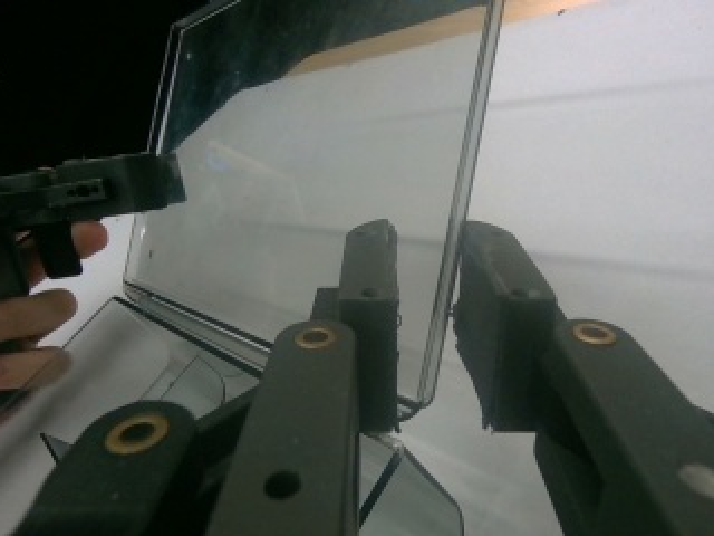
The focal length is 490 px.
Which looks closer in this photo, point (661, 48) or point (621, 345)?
point (621, 345)

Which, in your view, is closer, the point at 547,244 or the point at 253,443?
the point at 253,443

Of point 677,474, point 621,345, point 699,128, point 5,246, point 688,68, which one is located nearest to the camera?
point 677,474

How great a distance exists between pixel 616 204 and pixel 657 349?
0.061m

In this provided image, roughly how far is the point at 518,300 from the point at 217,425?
47 millimetres

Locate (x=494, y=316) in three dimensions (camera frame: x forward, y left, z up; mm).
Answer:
(78, -22, -8)

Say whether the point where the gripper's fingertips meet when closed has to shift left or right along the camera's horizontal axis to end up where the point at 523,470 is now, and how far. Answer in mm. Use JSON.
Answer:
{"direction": "right", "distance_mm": 26}

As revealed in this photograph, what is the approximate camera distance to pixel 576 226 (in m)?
0.167

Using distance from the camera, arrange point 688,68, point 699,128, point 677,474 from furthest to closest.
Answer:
point 688,68
point 699,128
point 677,474

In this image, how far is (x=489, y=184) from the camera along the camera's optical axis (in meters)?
0.209

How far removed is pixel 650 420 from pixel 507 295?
27 millimetres

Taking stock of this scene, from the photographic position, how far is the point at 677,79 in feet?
0.629

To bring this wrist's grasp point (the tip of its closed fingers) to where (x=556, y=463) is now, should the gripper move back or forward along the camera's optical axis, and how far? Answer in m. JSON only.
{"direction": "back", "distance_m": 0.042}

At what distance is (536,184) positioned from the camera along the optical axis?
194 millimetres

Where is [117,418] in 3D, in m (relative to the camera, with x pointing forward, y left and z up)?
(0.063, 0.030, -0.019)

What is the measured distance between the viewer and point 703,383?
0.111m

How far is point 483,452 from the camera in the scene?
0.425 feet

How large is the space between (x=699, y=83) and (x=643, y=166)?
0.166 ft

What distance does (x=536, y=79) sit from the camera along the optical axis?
0.250 metres

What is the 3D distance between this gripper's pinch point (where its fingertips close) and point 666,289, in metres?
0.075

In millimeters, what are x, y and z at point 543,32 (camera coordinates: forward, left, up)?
(283, -112, 141)

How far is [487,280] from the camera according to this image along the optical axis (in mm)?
82

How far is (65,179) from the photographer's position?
8.04 inches

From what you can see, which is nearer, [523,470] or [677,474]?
[677,474]

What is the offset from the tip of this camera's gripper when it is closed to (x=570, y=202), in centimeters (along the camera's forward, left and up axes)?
(6.5, -6.3, 3.3)

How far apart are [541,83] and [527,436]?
0.627 feet

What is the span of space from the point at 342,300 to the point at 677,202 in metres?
0.133
